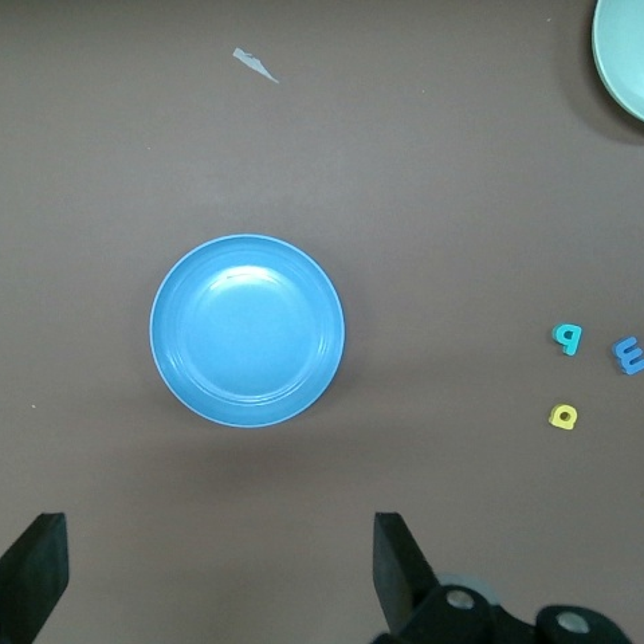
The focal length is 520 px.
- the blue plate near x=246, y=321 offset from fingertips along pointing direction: 15.3 in
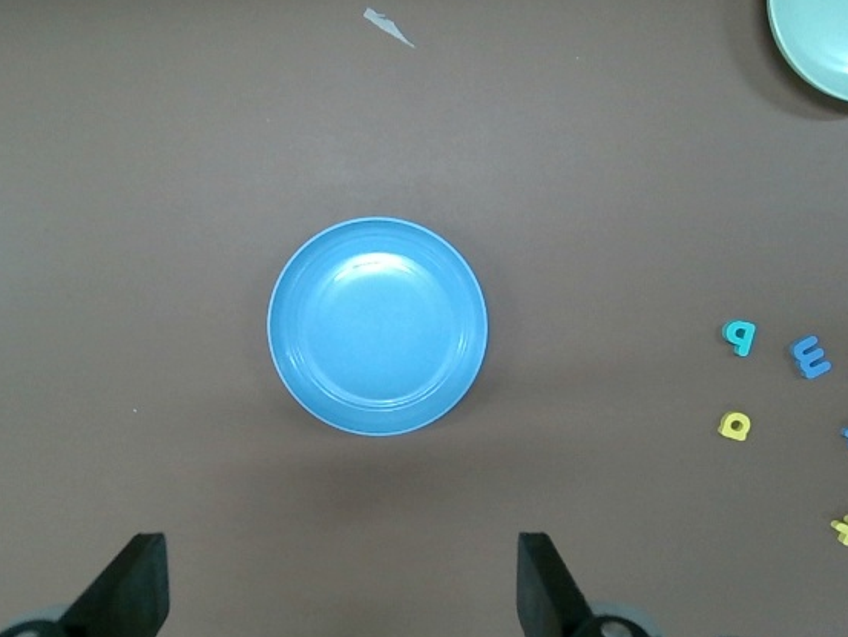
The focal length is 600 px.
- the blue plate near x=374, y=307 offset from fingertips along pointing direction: 15.6 in
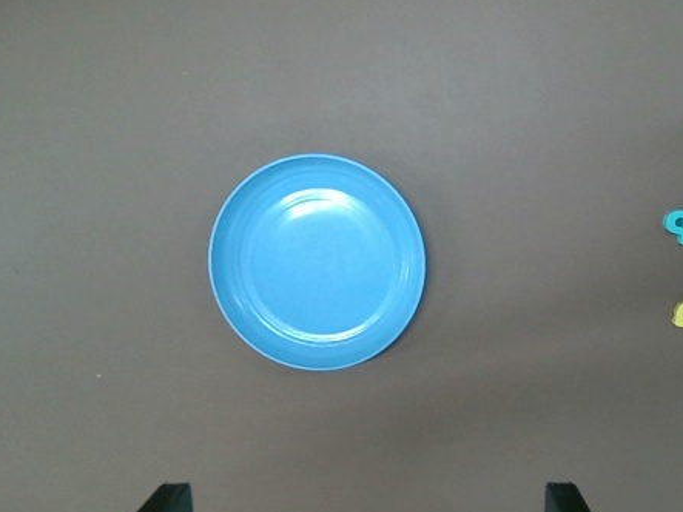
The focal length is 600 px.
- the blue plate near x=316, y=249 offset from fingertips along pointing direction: 15.9 in
